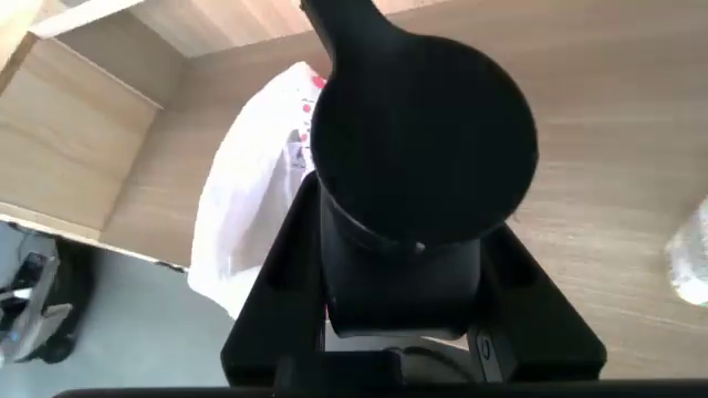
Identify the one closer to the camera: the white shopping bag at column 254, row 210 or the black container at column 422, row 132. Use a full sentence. Depth-wise, of the white shopping bag at column 254, row 210 and the black container at column 422, row 132, the nearer is the black container.
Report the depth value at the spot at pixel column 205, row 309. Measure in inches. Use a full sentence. The z-distance from the camera to the spot at pixel column 205, row 309 is 60.9 inches.
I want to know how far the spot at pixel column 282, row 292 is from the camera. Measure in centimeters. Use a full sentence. Measured from the camera, the spot at pixel column 282, row 292 is 8.2 centimeters away.
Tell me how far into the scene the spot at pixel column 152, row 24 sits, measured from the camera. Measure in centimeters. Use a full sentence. Seen from the camera, the spot at pixel column 152, row 24 lies at a depth of 79.2 centimeters.
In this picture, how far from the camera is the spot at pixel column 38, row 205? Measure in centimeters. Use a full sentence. The depth of the spot at pixel column 38, row 205 is 66.8 centimeters.
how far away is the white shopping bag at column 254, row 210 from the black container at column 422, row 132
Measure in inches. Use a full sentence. Measured point to point, the black container at column 422, row 132 and the white shopping bag at column 254, row 210 are 20.8 inches apart.
